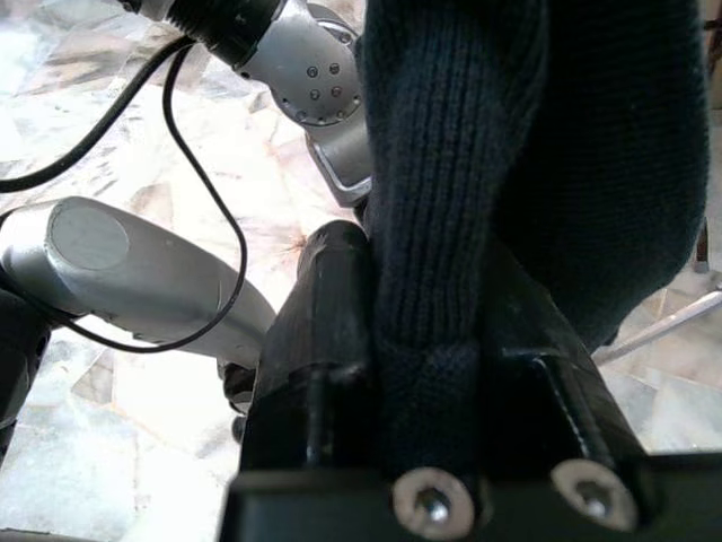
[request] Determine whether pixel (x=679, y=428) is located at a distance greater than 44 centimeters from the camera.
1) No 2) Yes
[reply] 2) Yes
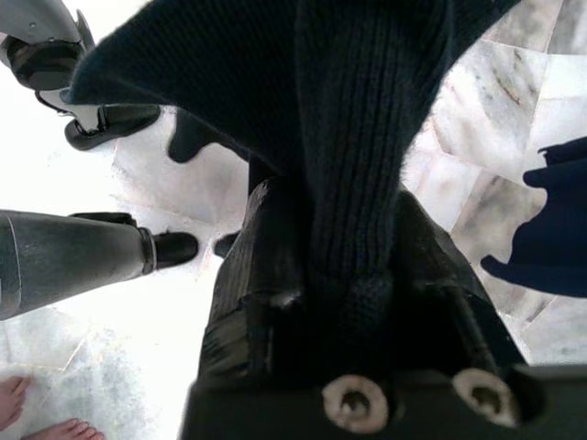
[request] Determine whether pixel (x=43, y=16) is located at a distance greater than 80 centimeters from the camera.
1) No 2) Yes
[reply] 1) No
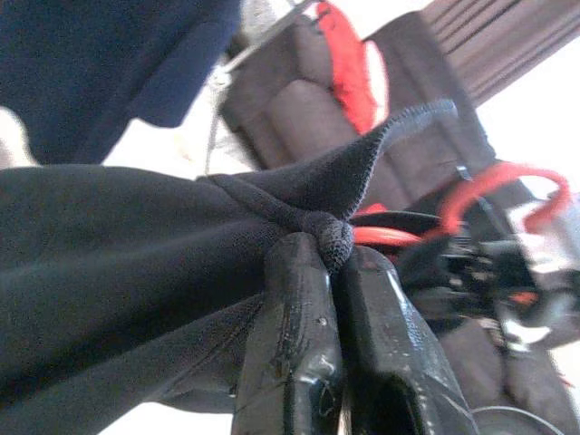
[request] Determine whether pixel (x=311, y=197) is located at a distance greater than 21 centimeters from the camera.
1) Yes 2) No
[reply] 2) No
